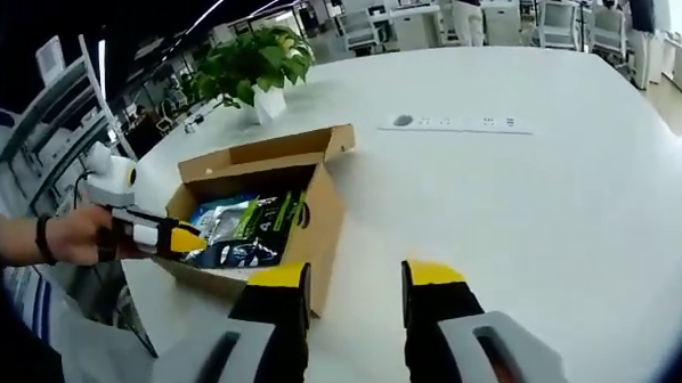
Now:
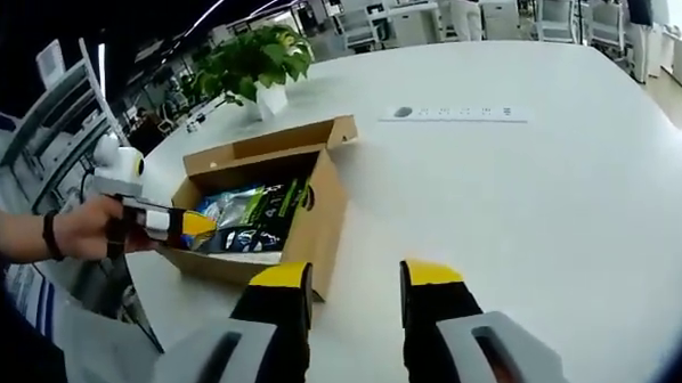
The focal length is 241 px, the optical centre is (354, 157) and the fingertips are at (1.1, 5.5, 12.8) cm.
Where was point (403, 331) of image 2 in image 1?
[404, 331]
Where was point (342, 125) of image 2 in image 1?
[341, 135]
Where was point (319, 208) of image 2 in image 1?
[315, 222]
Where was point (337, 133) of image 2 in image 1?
[335, 143]
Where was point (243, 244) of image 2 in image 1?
[238, 259]
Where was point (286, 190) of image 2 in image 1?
[281, 203]
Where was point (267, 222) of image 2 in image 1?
[263, 236]
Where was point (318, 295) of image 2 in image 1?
[314, 312]
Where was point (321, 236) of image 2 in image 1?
[317, 250]
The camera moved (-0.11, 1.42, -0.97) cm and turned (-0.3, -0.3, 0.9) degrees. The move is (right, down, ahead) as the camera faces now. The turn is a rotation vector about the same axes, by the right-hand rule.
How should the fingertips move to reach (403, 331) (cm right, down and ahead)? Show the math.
Same point in image 1: (404, 331)
Lens distortion: too large to triangulate
Depth by eye ~ 17.5 cm
Right of the camera ~ 4.4 cm
Down from the camera ~ 15.9 cm
Offset = (right, down, depth) - fingertips = (4.4, 15.9, 17.5) - (1.1, 5.5, 12.8) = (3.3, 10.4, 4.7) cm
Is that point where the fingertips would close? no
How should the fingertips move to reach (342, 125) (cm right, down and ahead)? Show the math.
Same point in image 1: (341, 135)
Lens distortion: small
Without the rotation = (341, 135) rotated by (0.3, 0.3, -0.9) degrees = (342, 134)
Shift in y = 134 - 125 = 9 px, too small to triangulate
Depth by eye ~ 34.3 cm
Right of the camera = (x - centre x) * depth / focal length = (342 - 354) * 34.3 / 241 = -1.7 cm
Down from the camera = (y - centre y) * depth / focal length = (125 - 157) * 34.3 / 241 = -4.6 cm
Offset = (right, down, depth) - fingertips = (-1.7, -4.6, 34.3) - (1.1, 5.5, 12.8) = (-2.8, -10.1, 21.5) cm
Is that point where the fingertips would close? no
